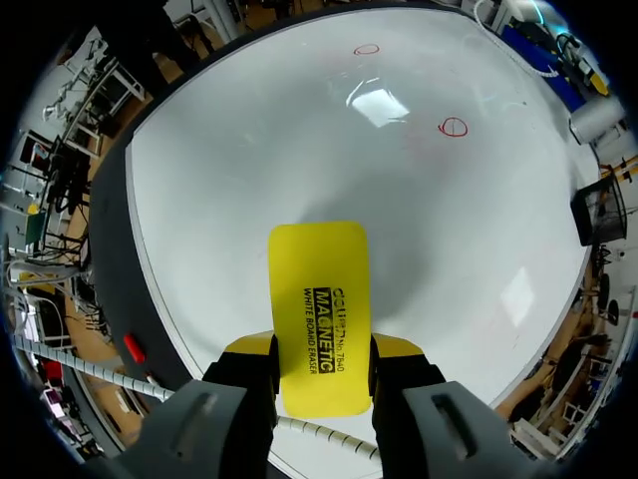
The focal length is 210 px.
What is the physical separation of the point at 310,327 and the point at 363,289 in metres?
0.029

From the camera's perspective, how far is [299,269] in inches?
3.62

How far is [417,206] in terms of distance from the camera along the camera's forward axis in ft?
0.488

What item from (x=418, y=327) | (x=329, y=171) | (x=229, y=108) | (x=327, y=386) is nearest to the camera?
(x=327, y=386)

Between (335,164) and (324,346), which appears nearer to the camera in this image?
(324,346)

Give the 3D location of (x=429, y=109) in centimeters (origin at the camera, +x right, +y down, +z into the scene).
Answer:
(10.5, -13.5, 16.0)

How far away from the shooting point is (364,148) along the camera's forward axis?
15.9cm

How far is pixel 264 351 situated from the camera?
77 mm

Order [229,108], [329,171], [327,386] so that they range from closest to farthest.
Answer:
[327,386]
[329,171]
[229,108]

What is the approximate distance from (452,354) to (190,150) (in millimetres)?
317

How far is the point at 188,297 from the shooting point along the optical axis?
0.156m

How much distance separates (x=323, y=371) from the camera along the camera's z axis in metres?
0.085

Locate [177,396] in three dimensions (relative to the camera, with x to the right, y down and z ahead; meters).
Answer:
(-0.047, 0.049, 0.041)

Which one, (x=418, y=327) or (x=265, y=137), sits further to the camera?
(x=265, y=137)

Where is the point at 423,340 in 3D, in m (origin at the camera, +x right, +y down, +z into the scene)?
(0.075, 0.073, 0.135)

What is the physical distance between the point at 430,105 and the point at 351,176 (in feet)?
0.410

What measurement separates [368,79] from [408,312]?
0.229m

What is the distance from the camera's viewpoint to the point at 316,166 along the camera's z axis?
0.526 ft

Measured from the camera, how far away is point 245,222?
0.159m

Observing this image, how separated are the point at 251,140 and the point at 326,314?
0.166 m

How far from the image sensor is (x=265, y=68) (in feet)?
0.615

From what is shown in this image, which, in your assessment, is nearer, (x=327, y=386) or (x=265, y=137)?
(x=327, y=386)

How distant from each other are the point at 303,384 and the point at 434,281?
11.4cm
